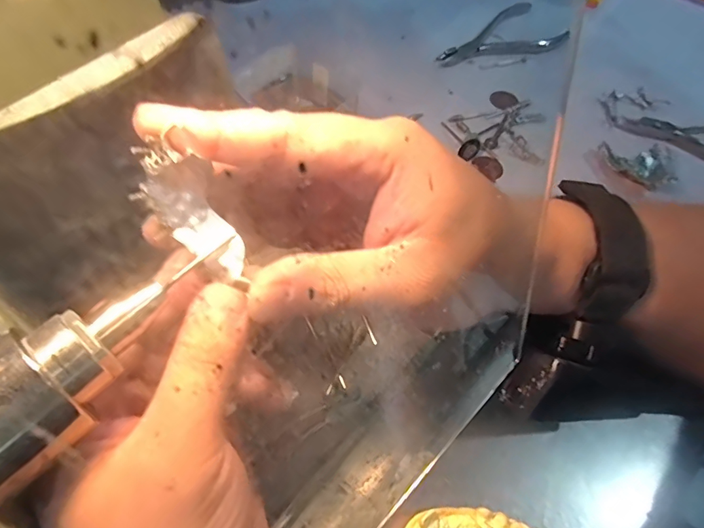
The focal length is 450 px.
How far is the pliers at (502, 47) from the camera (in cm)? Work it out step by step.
Edge pixels: (440, 54), (569, 36)
Physical span across the view ≈ 11.7 cm
Span in the image = √((569 − 440)² + (54 − 36)²) = 130 px
Distance = focal length × physical span ÷ span in the image = 450 × 11.7 ÷ 130 = 40.5 cm
